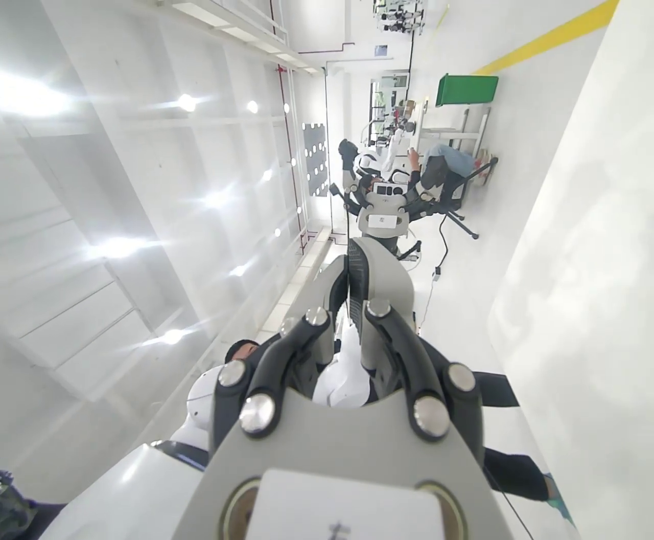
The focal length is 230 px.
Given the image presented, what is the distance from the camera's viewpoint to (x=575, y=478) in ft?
0.867

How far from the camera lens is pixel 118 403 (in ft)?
9.314

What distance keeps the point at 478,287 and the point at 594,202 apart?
1991mm

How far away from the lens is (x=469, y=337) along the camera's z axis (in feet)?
6.896

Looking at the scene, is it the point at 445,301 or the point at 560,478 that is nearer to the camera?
the point at 560,478

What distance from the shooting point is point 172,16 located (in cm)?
341.8

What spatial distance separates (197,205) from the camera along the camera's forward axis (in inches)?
157.67

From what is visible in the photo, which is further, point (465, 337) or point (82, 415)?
point (82, 415)

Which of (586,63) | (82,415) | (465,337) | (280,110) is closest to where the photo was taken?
(586,63)

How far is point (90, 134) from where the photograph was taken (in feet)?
9.298

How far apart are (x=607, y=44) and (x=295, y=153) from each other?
22.593 feet

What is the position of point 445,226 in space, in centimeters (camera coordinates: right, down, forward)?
(135.5, -35.1, 309.5)

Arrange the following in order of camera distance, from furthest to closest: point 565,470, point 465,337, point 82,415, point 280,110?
point 280,110 > point 82,415 > point 465,337 > point 565,470

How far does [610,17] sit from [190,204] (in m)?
4.822

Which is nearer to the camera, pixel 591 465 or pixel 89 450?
pixel 591 465

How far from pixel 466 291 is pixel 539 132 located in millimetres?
1417

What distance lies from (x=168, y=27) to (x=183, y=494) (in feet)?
17.910

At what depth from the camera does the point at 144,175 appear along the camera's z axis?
326.0 centimetres

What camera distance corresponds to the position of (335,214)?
7.204 meters

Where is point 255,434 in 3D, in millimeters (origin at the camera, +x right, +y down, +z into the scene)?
(-21, 42, 52)

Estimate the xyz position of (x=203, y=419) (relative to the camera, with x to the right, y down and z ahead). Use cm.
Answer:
(-26.4, 30.8, 42.2)

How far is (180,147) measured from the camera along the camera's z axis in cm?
369.6

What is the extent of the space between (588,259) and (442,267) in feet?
9.880
